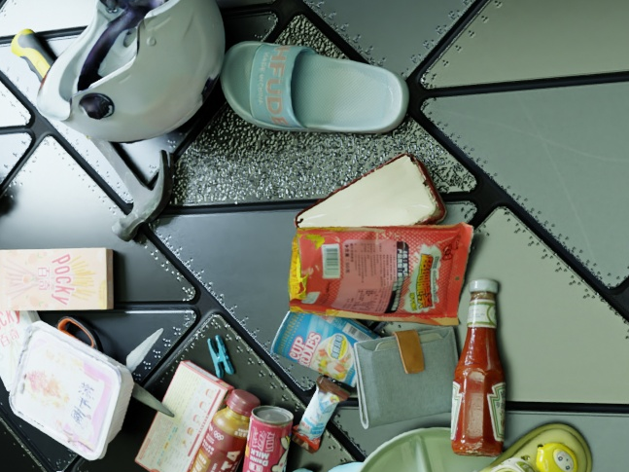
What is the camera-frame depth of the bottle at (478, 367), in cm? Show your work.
Edges: (478, 279), (478, 456)
True span across the line of sight ≈ 20.5 cm
Span in the image = 456 - 279 = 177 px
Focal length ≈ 890 px
Depth = focal length × true span / span in the image = 890 × 20.5 / 177 = 103.1 cm
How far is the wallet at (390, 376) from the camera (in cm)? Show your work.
Edges: (355, 359), (458, 359)
True span across the line of sight ≈ 12.1 cm
Span in the image = 458 - 355 = 103 px
Depth = focal length × true span / span in the image = 890 × 12.1 / 103 = 104.6 cm
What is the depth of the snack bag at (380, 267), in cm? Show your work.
Edges: (288, 274), (465, 273)
True span across the line of sight ≈ 20.4 cm
Span in the image = √((465 - 288)² + (274 - 273)²) = 177 px
Depth = focal length × true span / span in the image = 890 × 20.4 / 177 = 102.6 cm
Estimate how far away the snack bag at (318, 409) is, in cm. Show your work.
Edges: (336, 382), (300, 445)
True span across the line of sight ≈ 9.1 cm
Span in the image = √((336 - 300)² + (445 - 382)²) = 73 px
Depth = focal length × true span / span in the image = 890 × 9.1 / 73 = 110.9 cm
